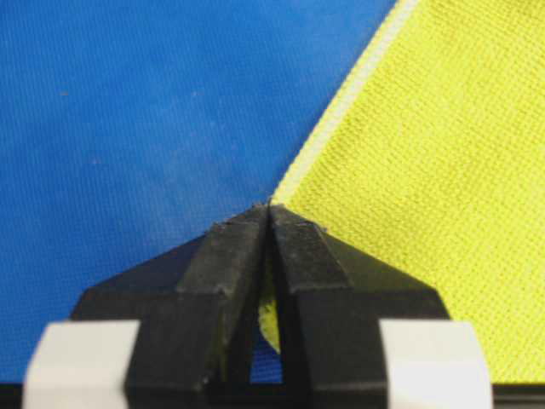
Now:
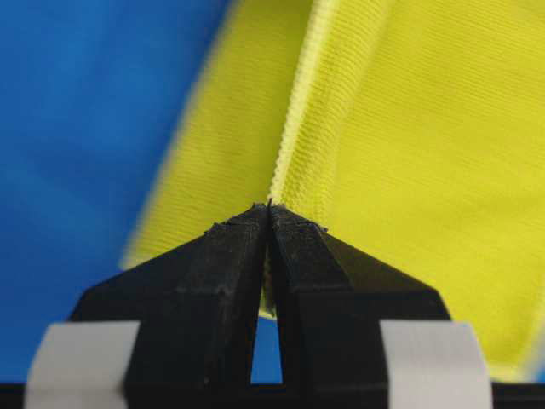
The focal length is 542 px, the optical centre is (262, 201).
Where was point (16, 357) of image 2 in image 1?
out of view
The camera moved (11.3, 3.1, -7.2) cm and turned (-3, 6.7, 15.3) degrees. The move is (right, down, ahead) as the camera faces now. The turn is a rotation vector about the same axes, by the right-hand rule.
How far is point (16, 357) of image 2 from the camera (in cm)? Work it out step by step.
In image 1: out of view, so can't triangulate
Estimated depth ≈ 22.8 cm
